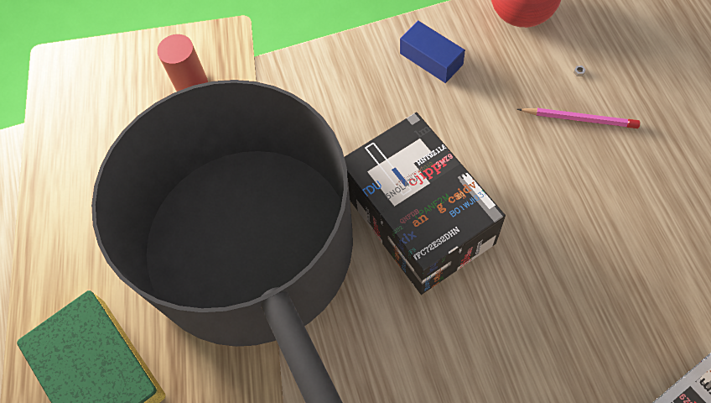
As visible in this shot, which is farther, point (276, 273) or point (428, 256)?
point (276, 273)

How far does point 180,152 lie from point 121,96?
13.1 centimetres

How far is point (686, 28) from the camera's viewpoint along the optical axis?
0.719 meters

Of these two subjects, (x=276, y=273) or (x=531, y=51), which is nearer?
(x=276, y=273)

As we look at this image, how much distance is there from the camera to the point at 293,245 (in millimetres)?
636

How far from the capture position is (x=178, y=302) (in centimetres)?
61.9

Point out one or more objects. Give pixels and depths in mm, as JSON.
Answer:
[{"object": "cylinder", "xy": [181, 61], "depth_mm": 665}, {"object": "pencil", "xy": [583, 117], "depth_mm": 673}]

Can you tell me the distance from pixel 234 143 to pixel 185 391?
0.756ft

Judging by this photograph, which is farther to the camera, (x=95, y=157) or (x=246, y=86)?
(x=95, y=157)

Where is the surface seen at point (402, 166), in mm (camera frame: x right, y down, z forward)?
(40, -30, 597)

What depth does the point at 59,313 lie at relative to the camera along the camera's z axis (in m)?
0.592

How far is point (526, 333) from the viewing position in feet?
1.952

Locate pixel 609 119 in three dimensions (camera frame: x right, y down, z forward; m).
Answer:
(0.245, -0.079, 0.670)

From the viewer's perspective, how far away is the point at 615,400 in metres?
0.568

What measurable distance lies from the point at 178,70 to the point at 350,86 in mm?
172

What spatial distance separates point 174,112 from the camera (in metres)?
0.596

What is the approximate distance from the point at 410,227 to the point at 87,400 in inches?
11.61

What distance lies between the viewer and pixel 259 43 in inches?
72.35
